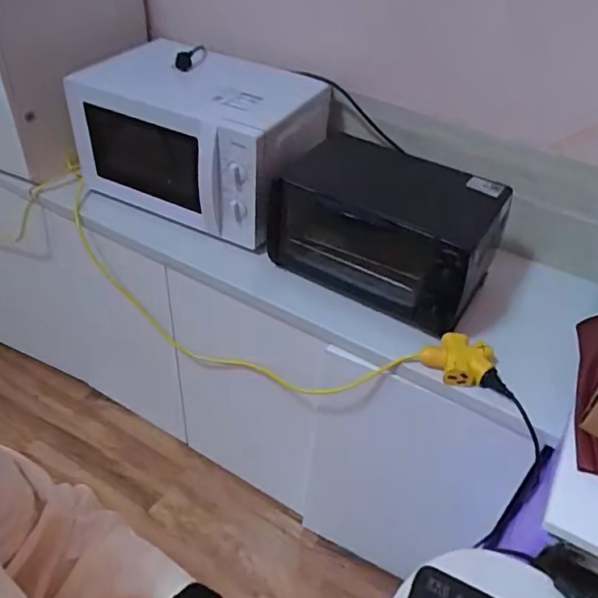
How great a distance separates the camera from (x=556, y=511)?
0.661 meters

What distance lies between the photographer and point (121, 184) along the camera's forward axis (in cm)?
110.8

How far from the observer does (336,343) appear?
3.144 ft

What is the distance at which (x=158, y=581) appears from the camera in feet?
1.175

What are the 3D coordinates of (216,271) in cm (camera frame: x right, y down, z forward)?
(-15.2, -5.0, 103.8)

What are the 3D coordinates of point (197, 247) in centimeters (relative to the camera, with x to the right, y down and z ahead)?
(-19.4, -9.8, 107.3)

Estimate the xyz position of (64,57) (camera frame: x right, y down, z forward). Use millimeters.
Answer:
(-411, -422, 982)

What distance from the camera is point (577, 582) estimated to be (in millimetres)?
655

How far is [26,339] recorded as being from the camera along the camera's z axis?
5.048 ft

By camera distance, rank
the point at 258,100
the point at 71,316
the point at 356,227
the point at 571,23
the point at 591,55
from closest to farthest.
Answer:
the point at 571,23 < the point at 591,55 < the point at 356,227 < the point at 258,100 < the point at 71,316

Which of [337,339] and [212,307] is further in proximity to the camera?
[212,307]

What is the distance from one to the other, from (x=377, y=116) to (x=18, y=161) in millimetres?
725

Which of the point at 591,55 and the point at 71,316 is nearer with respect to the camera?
the point at 591,55

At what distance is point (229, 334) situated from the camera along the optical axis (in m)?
1.100

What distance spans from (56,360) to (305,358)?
0.871m

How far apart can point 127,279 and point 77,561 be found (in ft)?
2.835

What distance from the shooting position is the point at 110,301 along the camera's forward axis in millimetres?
1346

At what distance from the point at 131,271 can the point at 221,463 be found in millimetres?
620

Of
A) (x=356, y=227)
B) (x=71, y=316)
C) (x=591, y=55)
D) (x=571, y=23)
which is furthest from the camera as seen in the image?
(x=71, y=316)

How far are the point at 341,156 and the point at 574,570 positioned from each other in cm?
67.1

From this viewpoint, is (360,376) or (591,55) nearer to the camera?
(591,55)

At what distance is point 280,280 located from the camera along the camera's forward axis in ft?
3.396

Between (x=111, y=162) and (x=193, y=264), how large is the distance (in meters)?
0.266
